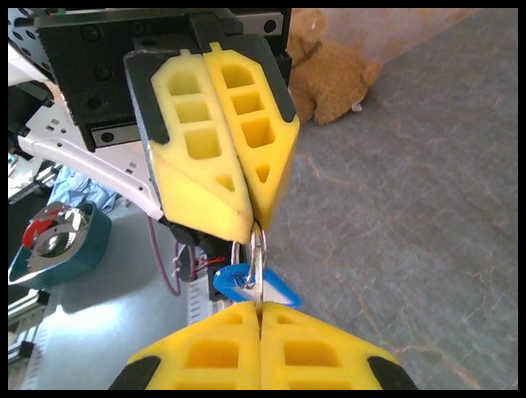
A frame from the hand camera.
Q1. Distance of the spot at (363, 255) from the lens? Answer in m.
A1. 0.44 m

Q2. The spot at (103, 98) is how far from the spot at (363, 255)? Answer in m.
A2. 0.38 m

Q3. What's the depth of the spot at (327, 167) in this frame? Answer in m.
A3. 0.57 m

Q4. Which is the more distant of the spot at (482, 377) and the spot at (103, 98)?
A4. The spot at (482, 377)

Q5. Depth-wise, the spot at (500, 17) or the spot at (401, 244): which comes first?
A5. The spot at (401, 244)

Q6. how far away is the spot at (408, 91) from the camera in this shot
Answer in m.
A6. 0.57 m

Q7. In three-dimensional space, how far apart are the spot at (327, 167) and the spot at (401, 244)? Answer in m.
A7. 0.19 m

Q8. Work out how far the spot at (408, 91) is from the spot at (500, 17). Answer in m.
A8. 0.20 m

